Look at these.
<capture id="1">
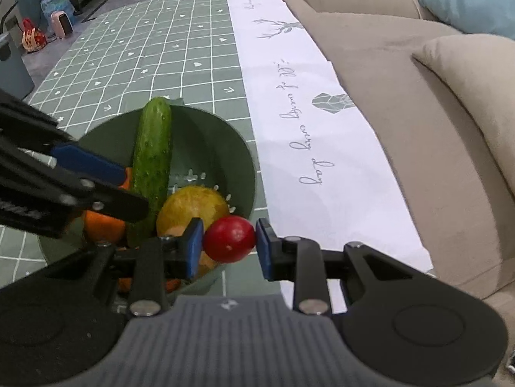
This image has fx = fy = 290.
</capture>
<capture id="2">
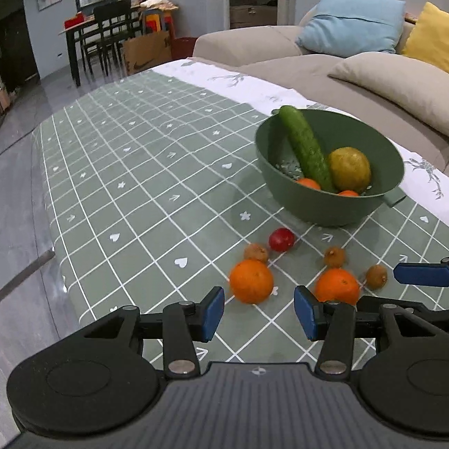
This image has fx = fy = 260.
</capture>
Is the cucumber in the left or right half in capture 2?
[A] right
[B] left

[A] right

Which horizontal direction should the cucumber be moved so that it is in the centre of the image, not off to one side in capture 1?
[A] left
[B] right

[B] right

